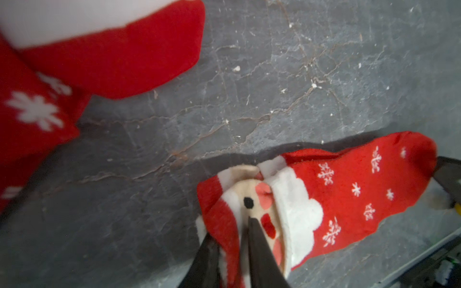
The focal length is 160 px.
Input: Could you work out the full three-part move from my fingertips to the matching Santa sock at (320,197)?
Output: Travel 6.2 cm right, 0.3 cm up and 2.2 cm forward.
